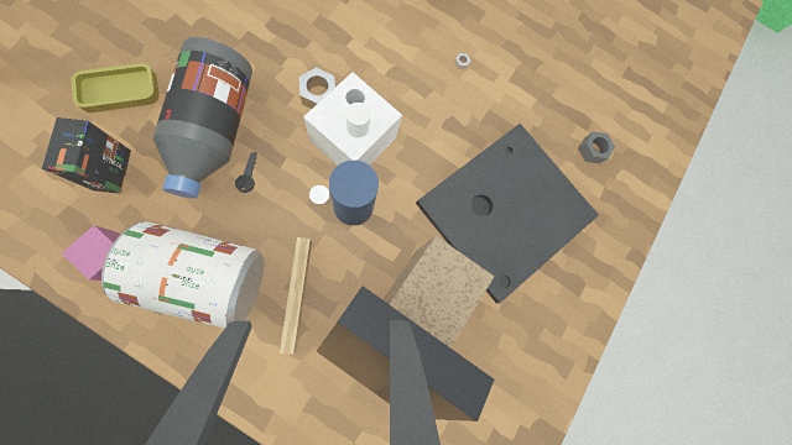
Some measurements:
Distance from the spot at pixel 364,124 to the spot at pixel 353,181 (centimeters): 5.5
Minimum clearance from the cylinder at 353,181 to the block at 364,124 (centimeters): 0.8
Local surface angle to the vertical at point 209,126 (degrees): 50
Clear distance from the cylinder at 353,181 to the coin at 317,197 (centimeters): 0.6
